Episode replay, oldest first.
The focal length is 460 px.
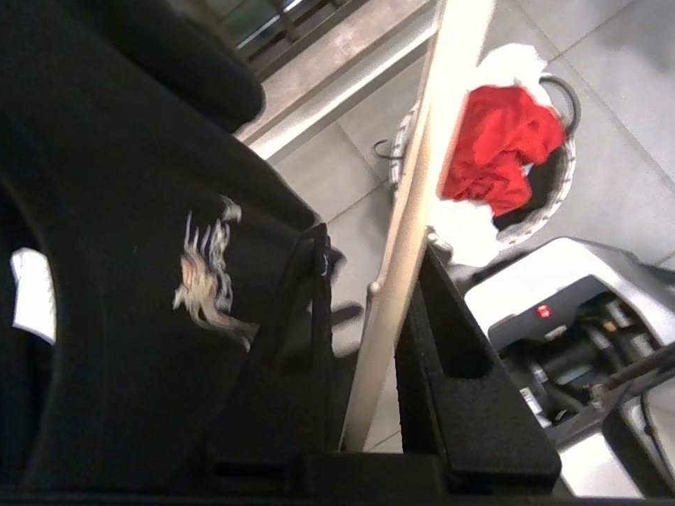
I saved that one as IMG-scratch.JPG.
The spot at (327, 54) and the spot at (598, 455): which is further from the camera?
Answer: the spot at (327, 54)
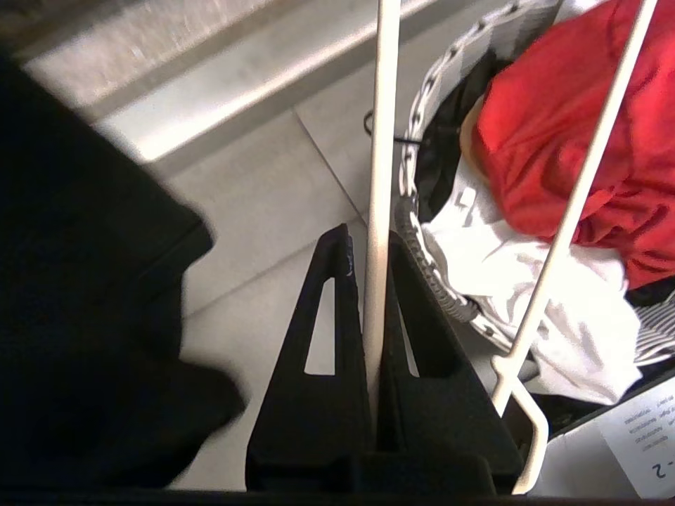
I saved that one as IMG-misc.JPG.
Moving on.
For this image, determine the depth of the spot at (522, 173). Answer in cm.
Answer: 40.0 centimetres
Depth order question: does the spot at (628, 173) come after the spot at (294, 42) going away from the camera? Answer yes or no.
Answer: no
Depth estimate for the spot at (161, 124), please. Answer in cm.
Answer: 69.8 centimetres
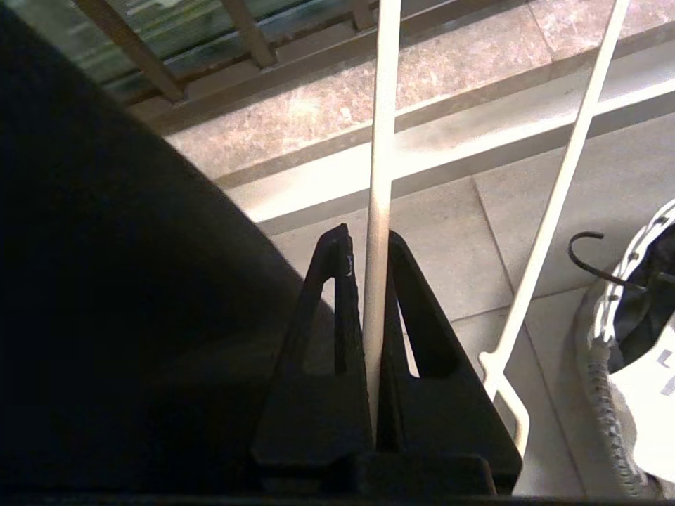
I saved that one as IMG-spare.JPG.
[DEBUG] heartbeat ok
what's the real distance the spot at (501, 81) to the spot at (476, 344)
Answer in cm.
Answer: 39.4 centimetres
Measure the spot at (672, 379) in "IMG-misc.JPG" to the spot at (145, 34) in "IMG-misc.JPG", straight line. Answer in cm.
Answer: 70.3 centimetres
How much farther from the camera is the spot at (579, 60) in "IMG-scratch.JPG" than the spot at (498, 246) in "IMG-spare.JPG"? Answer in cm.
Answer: 48.2 centimetres
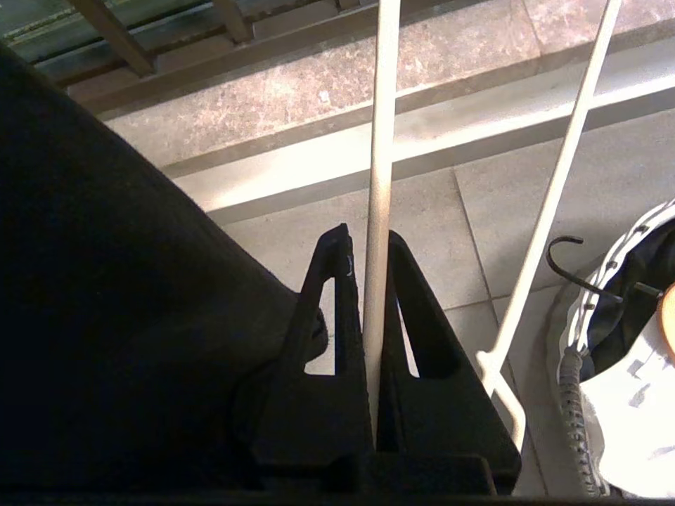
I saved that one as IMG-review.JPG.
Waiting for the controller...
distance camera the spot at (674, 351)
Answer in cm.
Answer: 38.1 centimetres
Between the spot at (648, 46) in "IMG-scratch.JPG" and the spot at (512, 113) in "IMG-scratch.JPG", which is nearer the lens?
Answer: the spot at (512, 113) in "IMG-scratch.JPG"
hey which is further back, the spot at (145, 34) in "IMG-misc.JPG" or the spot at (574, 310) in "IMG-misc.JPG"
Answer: the spot at (145, 34) in "IMG-misc.JPG"
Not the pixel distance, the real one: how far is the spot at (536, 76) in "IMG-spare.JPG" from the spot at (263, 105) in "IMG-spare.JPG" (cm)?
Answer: 34.1 centimetres
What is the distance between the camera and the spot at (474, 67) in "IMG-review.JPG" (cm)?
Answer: 53.2 centimetres
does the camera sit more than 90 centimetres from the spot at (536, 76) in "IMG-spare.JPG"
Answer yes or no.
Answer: no
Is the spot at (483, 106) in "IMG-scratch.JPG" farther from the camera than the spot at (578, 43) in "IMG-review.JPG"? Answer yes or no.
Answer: yes
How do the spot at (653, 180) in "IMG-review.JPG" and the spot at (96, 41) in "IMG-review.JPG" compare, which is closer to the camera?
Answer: the spot at (96, 41) in "IMG-review.JPG"
